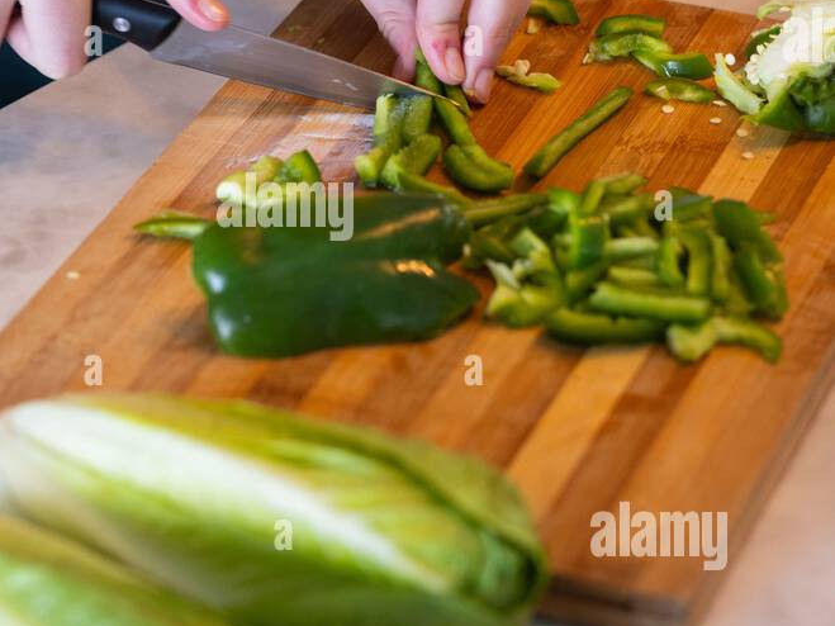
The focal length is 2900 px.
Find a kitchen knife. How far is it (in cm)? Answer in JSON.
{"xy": [237, 50], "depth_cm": 124.7}
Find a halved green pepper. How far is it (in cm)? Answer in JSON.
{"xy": [336, 278], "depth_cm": 110.3}
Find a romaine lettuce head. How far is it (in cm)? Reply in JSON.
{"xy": [289, 527], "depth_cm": 96.2}
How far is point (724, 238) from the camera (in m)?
1.141
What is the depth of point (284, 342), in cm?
110.2
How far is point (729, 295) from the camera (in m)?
1.111
